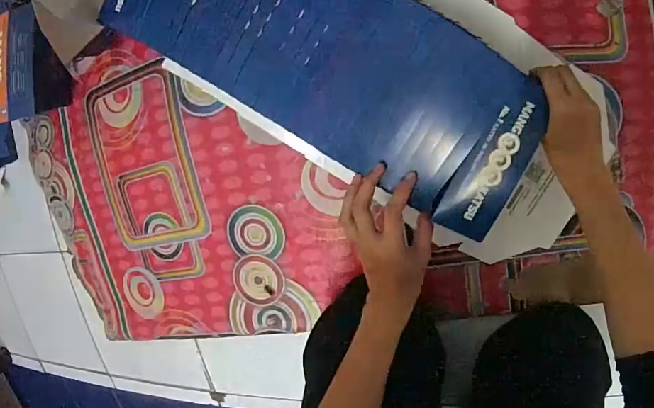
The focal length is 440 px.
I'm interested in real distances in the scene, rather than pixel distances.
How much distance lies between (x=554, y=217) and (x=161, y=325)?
648 mm

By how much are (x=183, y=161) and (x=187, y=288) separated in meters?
0.206

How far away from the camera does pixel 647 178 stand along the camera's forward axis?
0.464m

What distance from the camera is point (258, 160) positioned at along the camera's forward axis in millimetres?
587

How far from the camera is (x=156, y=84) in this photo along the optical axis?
595 mm

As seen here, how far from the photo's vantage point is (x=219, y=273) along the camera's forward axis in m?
0.656

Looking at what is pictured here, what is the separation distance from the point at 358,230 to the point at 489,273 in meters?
0.237

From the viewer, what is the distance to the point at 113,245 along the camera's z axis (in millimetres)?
703

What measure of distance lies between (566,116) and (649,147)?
21.5cm

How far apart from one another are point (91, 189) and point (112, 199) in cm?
5.2

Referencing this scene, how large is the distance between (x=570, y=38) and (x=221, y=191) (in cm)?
50.2

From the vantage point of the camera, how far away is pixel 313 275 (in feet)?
2.010

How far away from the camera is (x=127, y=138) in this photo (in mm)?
635

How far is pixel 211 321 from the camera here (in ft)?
2.229

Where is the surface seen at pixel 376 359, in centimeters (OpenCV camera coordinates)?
(4.4, 14.9, 40.1)

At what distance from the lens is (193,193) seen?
2.072ft

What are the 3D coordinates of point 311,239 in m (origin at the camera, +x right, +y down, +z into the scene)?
(-0.021, 0.048, 0.604)

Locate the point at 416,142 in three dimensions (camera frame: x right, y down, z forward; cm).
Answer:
(8.4, -5.9, 41.0)

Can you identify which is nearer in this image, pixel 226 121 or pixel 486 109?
pixel 486 109
